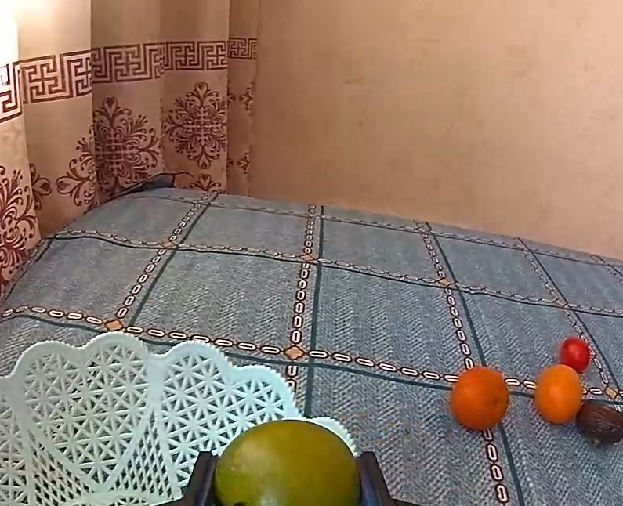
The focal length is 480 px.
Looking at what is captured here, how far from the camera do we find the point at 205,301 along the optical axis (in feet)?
1.141

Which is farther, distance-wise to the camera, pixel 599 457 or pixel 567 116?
pixel 567 116

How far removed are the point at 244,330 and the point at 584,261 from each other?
1.470ft

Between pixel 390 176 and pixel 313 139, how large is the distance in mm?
201

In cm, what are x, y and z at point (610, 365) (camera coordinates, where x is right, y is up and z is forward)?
(25.3, -8.1, 34.3)

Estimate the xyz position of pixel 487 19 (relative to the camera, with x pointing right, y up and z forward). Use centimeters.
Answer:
(40.2, 55.2, 97.3)

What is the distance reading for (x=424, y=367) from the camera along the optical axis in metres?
0.319

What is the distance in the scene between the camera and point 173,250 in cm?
41.4

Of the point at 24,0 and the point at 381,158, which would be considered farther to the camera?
the point at 381,158

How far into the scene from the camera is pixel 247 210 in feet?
1.738

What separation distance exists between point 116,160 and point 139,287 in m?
0.304

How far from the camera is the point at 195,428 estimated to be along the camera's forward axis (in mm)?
216

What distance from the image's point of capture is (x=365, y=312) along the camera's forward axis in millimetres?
362

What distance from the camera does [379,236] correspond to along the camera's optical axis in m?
0.505

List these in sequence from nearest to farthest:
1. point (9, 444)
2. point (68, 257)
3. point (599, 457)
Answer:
point (9, 444)
point (599, 457)
point (68, 257)

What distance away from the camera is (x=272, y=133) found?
1137 millimetres

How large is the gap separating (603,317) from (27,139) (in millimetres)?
603
